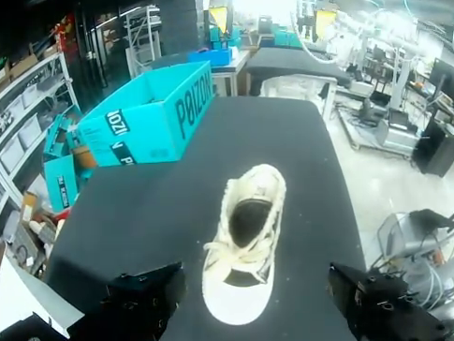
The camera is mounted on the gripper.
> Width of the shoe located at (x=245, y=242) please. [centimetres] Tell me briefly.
The shoe located at (x=245, y=242): about 7.7 cm.
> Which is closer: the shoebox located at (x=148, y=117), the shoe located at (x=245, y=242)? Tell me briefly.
I'd say the shoe.
